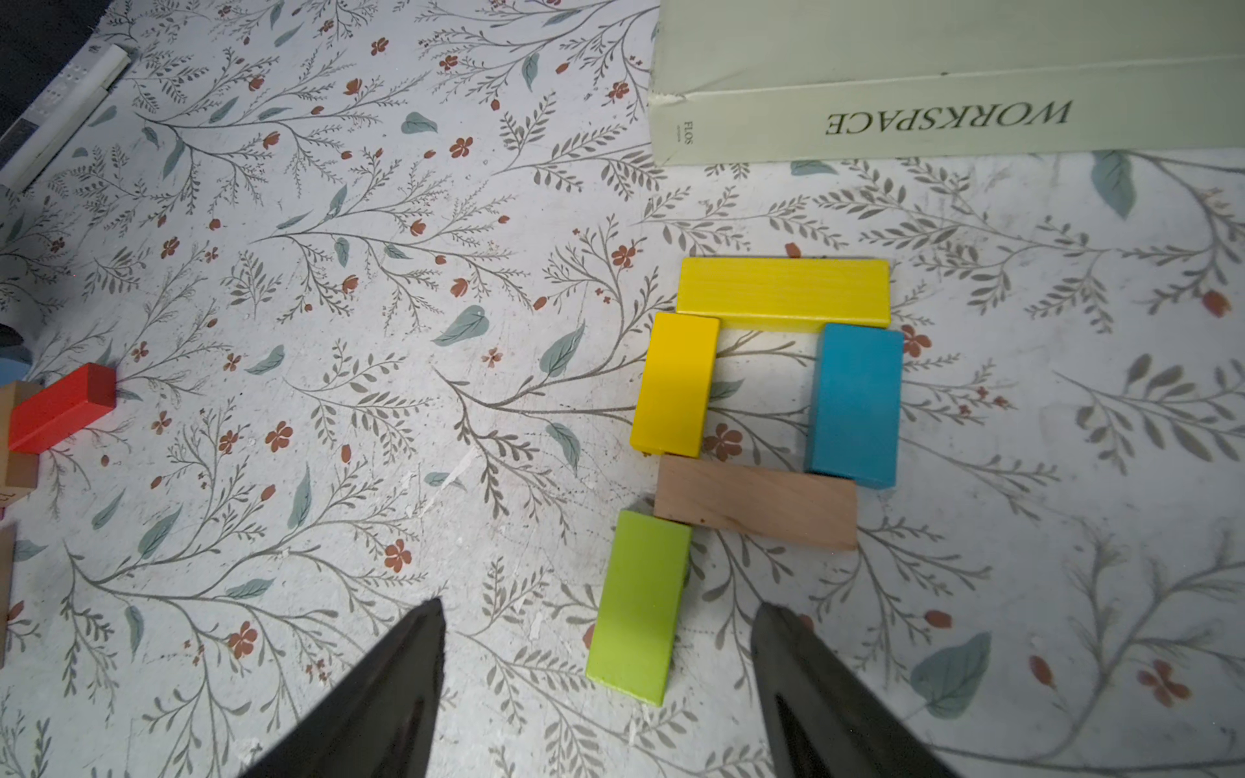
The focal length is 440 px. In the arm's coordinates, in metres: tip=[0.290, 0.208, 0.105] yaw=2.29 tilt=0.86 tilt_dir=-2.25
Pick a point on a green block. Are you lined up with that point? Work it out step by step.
Green block: pixel (640, 607)
Going straight down, the gripper lands at: (648, 604)
Offset right in the image ≈ -0.003 m
Offset up in the image ≈ -0.002 m
Image right, in the arm's axes = (cos(yaw), sin(yaw)) = (cos(2.29), sin(2.29)) = (-0.659, 0.752)
Image up, in the arm's axes = (-sin(yaw), cos(yaw)) = (-0.752, -0.659)
Move = offset right × image right + offset up × image up = -0.003 × (-0.659, 0.752) + (-0.002) × (-0.752, -0.659) = (0.003, -0.001) m
Target = tip + move = (0.290, 0.208) + (0.003, -0.001) = (0.293, 0.207) m
Length of the move = √(0.003² + (-0.001)²) = 0.003 m
Lined up (within 0.02 m)? 0.003 < 0.02, so yes
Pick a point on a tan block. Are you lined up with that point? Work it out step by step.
Tan block: pixel (754, 501)
Going straight down, the gripper lands at: (648, 604)
Offset right in the image ≈ 0.044 m
Offset up in the image ≈ 0.035 m
Image right, in the arm's axes = (cos(yaw), sin(yaw)) = (cos(2.29), sin(2.29)) = (-0.659, 0.752)
Image up, in the arm's axes = (-sin(yaw), cos(yaw)) = (-0.752, -0.659)
Move = offset right × image right + offset up × image up = 0.044 × (-0.659, 0.752) + 0.035 × (-0.752, -0.659) = (-0.055, 0.010) m
Target = tip + move = (0.290, 0.208) + (-0.055, 0.010) = (0.235, 0.218) m
Length of the move = √((-0.055)² + 0.010²) = 0.056 m
Lined up (within 0.02 m)? 0.056 ≥ 0.02, so no
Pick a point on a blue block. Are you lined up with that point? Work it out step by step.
Blue block: pixel (854, 404)
Going straight down, the gripper lands at: (648, 604)
Offset right in the image ≈ 0.086 m
Offset up in the image ≈ 0.069 m
Image right, in the arm's axes = (cos(yaw), sin(yaw)) = (cos(2.29), sin(2.29)) = (-0.659, 0.752)
Image up, in the arm's axes = (-sin(yaw), cos(yaw)) = (-0.752, -0.659)
Move = offset right × image right + offset up × image up = 0.086 × (-0.659, 0.752) + 0.069 × (-0.752, -0.659) = (-0.109, 0.019) m
Target = tip + move = (0.290, 0.208) + (-0.109, 0.019) = (0.181, 0.227) m
Length of the move = √((-0.109)² + 0.019²) = 0.111 m
Lined up (within 0.02 m)? 0.111 ≥ 0.02, so no
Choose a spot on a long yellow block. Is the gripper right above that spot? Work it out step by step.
Long yellow block: pixel (782, 292)
Going straight down, the gripper lands at: (648, 604)
Offset right in the image ≈ 0.065 m
Offset up in the image ≈ 0.120 m
Image right, in the arm's axes = (cos(yaw), sin(yaw)) = (cos(2.29), sin(2.29)) = (-0.659, 0.752)
Image up, in the arm's axes = (-sin(yaw), cos(yaw)) = (-0.752, -0.659)
Move = offset right × image right + offset up × image up = 0.065 × (-0.659, 0.752) + 0.120 × (-0.752, -0.659) = (-0.133, -0.030) m
Target = tip + move = (0.290, 0.208) + (-0.133, -0.030) = (0.157, 0.178) m
Length of the move = √((-0.133)² + (-0.030)²) = 0.136 m
Lined up (within 0.02 m)? 0.136 ≥ 0.02, so no
